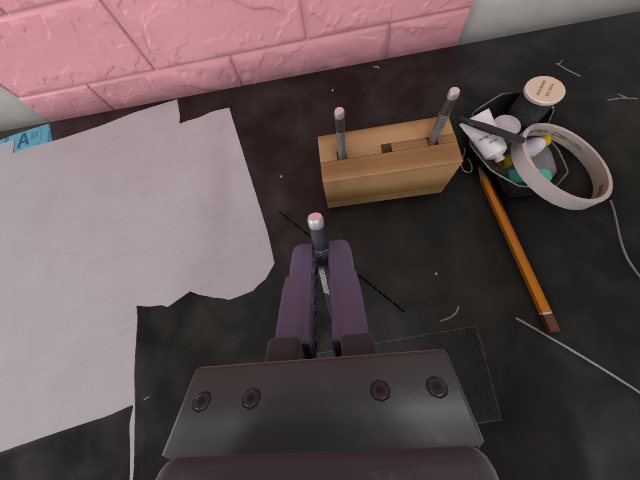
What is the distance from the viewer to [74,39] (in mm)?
276

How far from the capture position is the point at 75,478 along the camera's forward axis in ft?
0.71

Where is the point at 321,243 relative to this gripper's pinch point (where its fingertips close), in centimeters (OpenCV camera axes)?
(-0.1, -0.6, -1.2)

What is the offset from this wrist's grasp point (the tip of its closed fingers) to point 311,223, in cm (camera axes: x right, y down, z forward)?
(-0.5, -1.5, -2.0)

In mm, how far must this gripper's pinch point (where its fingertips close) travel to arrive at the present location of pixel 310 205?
148

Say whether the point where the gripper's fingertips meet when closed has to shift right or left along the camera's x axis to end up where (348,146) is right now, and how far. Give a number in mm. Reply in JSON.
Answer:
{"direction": "right", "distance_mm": 25}

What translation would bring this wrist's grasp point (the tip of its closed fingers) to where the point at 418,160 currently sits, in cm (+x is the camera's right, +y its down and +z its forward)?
(8.3, -7.6, 8.1)

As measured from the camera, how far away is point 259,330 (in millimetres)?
236

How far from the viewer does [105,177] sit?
0.32 m

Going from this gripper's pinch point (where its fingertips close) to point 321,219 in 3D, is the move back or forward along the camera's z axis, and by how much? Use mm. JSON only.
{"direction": "back", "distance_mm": 20}

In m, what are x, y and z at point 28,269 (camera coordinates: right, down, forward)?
(-0.343, 0.035, 0.289)

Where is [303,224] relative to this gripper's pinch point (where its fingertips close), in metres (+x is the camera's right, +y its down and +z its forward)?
(-0.019, -0.024, 0.135)

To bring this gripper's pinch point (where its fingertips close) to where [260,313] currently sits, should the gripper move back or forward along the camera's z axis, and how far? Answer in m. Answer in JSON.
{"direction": "forward", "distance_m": 0.111}

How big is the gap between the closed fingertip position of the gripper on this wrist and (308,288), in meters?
0.03

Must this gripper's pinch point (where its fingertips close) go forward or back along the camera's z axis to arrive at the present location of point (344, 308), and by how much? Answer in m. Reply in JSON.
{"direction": "back", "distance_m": 0.041}

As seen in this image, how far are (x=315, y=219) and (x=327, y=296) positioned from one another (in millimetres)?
58

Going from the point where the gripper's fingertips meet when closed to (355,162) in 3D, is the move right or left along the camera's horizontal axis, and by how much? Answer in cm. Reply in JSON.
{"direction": "right", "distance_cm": 3.0}

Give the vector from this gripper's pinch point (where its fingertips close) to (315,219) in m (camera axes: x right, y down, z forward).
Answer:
(-0.003, -0.017, -0.020)
